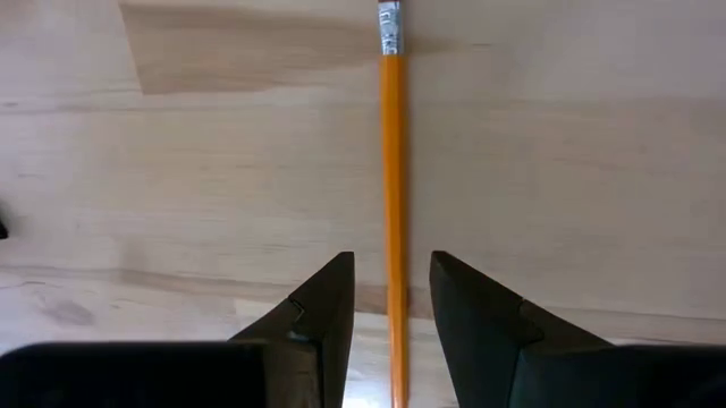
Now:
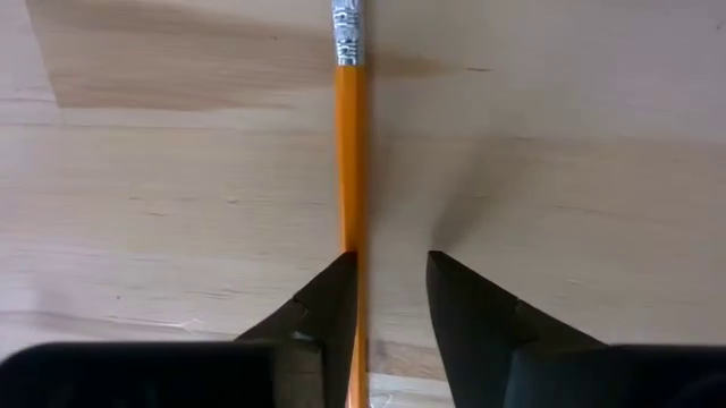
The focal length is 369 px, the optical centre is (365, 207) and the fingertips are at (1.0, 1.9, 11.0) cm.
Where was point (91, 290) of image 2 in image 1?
[163, 249]
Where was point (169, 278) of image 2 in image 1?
[229, 236]
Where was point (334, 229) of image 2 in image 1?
[375, 188]
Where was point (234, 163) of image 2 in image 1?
[286, 134]
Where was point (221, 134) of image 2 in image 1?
[275, 109]
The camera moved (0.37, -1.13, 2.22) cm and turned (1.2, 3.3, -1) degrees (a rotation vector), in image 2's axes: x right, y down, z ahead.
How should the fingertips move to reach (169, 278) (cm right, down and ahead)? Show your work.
Match in image 1: (229, 236)
Lens distortion: small
Without the rotation = (229, 236) rotated by (-1.2, -3.3, 1) degrees = (203, 242)
Disparity in y = 242 - 278 = -36 px
Pixels from centre = 242 - 207 = 35 px
Depth = (focal length · move down - pixels from centre · move ahead) / disparity = (369 · (-1.13) - 35 · 2.22) / (-36) = (-416.97 - 77.7) / (-36) = -494.67 / (-36) = 13.7 cm
Right of the camera = (x - centre x) · depth / focal length = (169 - 365) · 13.7 / 369 = -7.3 cm
Down from the camera = (y - centre y) · depth / focal length = (278 - 207) · 13.7 / 369 = 2.6 cm
Offset = (right, down, depth) - fingertips = (-7.3, 2.6, 13.7) - (1.0, 1.9, 11.0) = (-8.3, 0.7, 2.7) cm
If I closed now, would that point be between the fingertips? no
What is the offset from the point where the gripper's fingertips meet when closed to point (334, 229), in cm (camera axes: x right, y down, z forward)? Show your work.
Match in image 1: (375, 188)
Lens distortion: small
Without the rotation = (375, 188) rotated by (-1.2, -3.3, 1) degrees = (354, 196)
Disparity in y = 196 - 229 = -33 px
Pixels from centre = 196 - 207 = -11 px
Depth = (focal length · move down - pixels from centre · move ahead) / disparity = (369 · (-1.13) - (-11) · 2.22) / (-33) = (-416.97 - (-24.42)) / (-33) = -392.55 / (-33) = 11.9 cm
Right of the camera = (x - centre x) · depth / focal length = (334 - 365) · 11.9 / 369 = -1.0 cm
Down from the camera = (y - centre y) · depth / focal length = (229 - 207) · 11.9 / 369 = 0.7 cm
Offset = (right, down, depth) - fingertips = (-1.0, 0.7, 11.9) - (1.0, 1.9, 11.0) = (-2.0, -1.2, 0.9) cm
If I closed now, would that point be between the fingertips? maybe
